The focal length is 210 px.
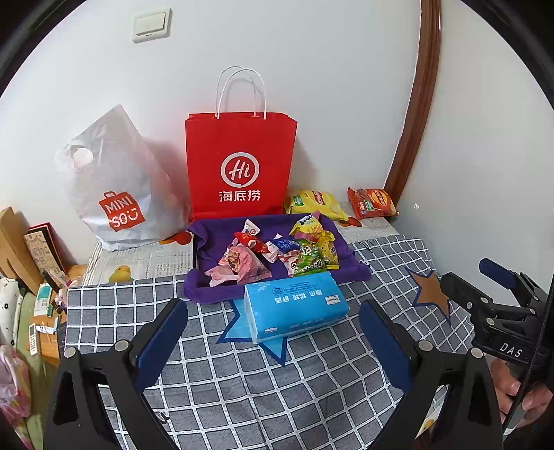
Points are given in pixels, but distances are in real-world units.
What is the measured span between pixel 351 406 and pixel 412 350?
0.913 feet

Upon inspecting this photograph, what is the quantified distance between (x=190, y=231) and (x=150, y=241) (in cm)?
10.7

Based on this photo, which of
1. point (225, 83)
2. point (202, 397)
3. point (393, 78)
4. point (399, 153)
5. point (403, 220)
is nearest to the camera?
point (202, 397)

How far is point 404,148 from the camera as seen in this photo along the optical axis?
1.946ft

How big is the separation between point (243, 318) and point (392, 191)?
0.709m

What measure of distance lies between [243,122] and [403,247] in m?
0.543

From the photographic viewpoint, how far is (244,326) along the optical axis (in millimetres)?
335

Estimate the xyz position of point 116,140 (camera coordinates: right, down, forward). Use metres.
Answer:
(-0.269, -0.172, 0.263)

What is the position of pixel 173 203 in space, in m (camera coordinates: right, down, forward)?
(-0.226, -0.086, 0.446)

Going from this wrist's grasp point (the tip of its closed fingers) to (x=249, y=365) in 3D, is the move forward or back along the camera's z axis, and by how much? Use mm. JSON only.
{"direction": "forward", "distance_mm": 152}

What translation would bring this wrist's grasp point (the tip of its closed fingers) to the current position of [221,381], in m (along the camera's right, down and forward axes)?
(-0.075, 0.171, 0.125)

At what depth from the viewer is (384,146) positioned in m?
0.613

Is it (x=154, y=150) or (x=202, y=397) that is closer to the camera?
(x=202, y=397)

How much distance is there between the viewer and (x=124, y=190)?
0.333 metres

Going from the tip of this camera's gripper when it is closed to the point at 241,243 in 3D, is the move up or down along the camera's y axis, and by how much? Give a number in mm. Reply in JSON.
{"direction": "up", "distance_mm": 29}

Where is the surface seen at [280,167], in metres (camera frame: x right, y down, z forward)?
(0.017, -0.163, 0.456)

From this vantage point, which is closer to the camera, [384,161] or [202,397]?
[202,397]

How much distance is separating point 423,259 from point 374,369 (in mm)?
400

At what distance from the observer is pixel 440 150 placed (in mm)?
485

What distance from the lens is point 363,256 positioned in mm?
491

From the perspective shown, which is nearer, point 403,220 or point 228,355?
point 228,355

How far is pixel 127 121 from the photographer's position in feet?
0.927

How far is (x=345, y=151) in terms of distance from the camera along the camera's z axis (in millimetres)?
595

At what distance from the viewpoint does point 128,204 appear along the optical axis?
364 millimetres

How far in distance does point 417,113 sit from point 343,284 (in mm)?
621

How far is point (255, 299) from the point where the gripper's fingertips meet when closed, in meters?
0.192

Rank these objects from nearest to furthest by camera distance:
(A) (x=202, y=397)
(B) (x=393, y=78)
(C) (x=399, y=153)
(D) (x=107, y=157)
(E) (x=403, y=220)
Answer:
1. (A) (x=202, y=397)
2. (D) (x=107, y=157)
3. (B) (x=393, y=78)
4. (C) (x=399, y=153)
5. (E) (x=403, y=220)
